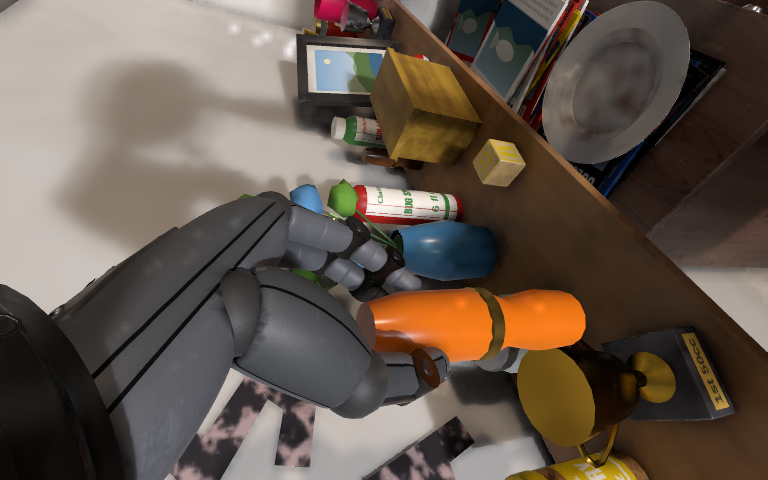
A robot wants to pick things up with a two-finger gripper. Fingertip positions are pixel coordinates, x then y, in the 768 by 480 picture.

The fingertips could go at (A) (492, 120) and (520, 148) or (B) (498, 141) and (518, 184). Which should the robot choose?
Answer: B

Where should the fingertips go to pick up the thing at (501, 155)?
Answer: [[503, 200], [509, 128]]

